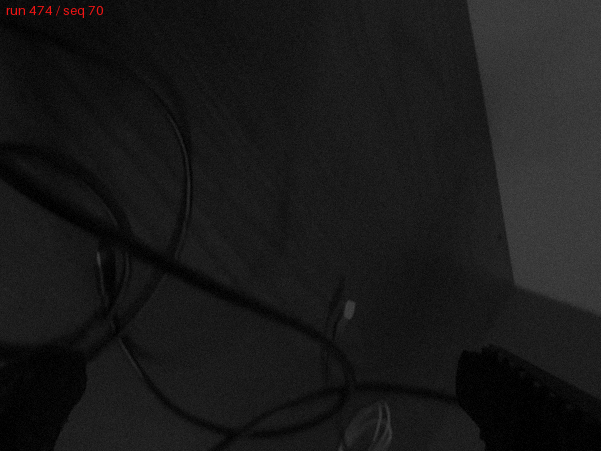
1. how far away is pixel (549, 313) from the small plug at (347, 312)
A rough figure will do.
572 mm
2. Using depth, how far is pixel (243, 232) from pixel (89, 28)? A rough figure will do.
149 mm
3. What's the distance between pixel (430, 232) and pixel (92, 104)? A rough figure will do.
400 mm
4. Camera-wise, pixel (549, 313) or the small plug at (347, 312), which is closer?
the small plug at (347, 312)
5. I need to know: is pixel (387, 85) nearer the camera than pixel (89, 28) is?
no
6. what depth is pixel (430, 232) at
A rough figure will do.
490 mm
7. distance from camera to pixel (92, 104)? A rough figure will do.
183 mm
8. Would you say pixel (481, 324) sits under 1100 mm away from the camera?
yes
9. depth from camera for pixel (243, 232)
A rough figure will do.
277 mm
